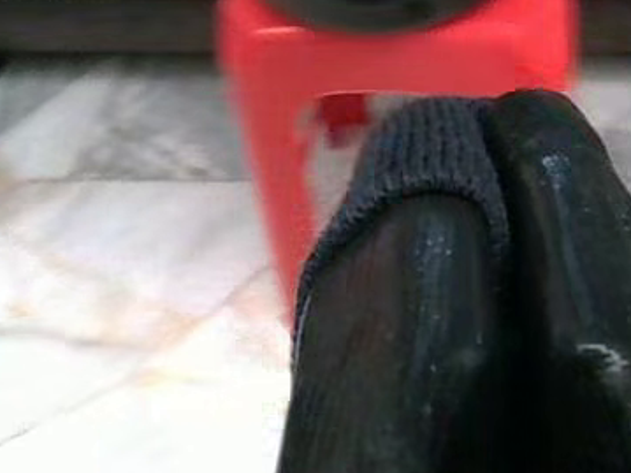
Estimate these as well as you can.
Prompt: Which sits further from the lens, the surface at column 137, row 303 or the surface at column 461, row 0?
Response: The surface at column 137, row 303.

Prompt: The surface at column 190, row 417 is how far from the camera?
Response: ~0.849 m.

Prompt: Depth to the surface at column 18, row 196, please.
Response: ~1.096 m.

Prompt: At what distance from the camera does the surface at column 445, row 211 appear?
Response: ~0.064 m.

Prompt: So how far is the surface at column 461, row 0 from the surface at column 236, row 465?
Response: ~0.585 m.

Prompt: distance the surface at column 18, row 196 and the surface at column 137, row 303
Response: ~0.295 m.

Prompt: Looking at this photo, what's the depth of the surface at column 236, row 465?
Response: ~0.808 m.

